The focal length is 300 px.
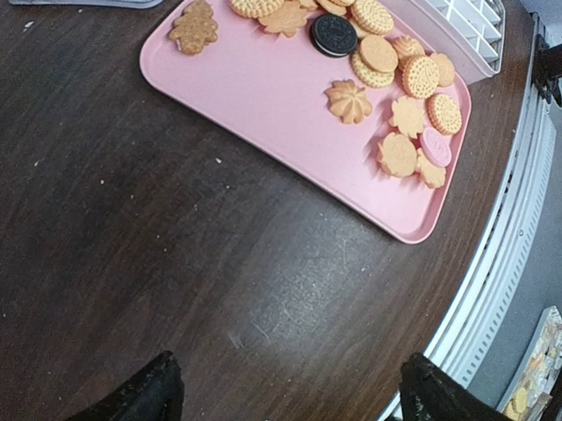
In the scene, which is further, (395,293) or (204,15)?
(395,293)

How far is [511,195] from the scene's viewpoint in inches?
13.31

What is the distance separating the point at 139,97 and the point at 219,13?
0.103m

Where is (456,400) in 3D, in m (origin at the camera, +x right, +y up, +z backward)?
(0.044, -0.047, -0.059)

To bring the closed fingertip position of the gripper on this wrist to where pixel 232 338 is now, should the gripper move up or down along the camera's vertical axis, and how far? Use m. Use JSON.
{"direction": "down", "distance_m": 0.042}

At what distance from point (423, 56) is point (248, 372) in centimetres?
33.5

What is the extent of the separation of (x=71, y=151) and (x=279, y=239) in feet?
0.595

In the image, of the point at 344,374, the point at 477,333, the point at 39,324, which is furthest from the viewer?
the point at 477,333

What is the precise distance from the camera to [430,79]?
10.13 inches

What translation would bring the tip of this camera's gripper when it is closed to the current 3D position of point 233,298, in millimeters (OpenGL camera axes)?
(-44, -9, -130)

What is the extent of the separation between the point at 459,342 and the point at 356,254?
0.662 feet

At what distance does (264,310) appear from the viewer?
9.08 inches

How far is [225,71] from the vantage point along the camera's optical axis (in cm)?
21.5

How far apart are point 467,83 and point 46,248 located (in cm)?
46.7

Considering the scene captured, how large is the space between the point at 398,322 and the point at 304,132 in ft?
0.669

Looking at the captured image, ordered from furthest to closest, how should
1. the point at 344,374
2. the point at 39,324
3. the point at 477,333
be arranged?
the point at 477,333 → the point at 344,374 → the point at 39,324

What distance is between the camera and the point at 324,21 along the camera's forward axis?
0.229 meters

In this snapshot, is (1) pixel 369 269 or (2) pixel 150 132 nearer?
(2) pixel 150 132

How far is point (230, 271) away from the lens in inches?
8.74

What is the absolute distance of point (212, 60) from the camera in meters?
0.211

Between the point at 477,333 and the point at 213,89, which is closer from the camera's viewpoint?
the point at 213,89

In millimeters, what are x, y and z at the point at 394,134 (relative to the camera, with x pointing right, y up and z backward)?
(96, 77, -250)

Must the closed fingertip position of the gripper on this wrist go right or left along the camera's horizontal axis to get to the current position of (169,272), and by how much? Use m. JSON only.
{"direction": "left", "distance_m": 0.090}

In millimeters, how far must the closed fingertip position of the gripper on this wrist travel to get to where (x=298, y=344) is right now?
156

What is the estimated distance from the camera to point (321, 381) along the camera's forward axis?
0.247 m

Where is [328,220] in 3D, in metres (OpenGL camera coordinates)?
(0.034, -0.001, -0.247)

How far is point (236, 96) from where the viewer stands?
21.8cm
